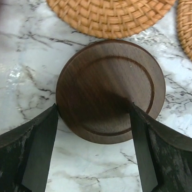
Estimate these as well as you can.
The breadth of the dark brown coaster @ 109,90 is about 0.088m.
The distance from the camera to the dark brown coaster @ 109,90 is 0.145m.
